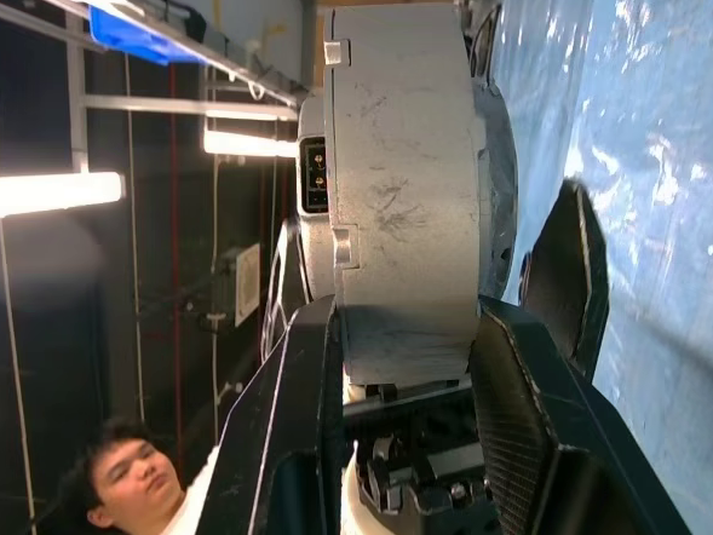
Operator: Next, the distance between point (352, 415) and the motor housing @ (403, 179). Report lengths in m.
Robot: 0.083 m
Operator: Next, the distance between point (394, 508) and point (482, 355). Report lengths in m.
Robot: 0.067 m
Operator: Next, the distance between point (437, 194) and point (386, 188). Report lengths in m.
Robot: 0.009 m
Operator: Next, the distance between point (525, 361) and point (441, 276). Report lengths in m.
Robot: 0.021 m
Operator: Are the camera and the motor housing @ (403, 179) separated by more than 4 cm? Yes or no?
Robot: yes
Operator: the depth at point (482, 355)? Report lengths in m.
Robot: 0.086 m
